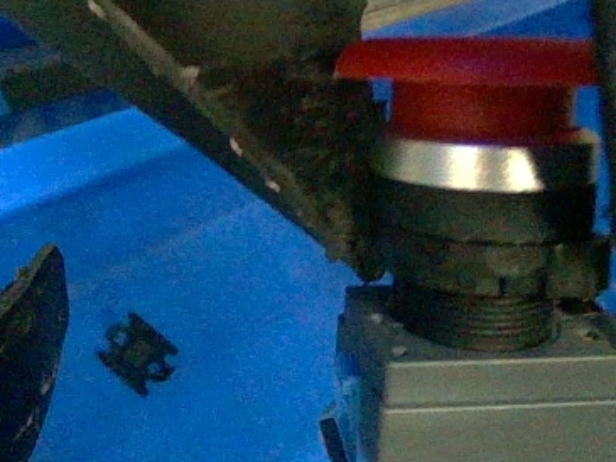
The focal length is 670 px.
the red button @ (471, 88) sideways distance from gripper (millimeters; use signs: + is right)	+12
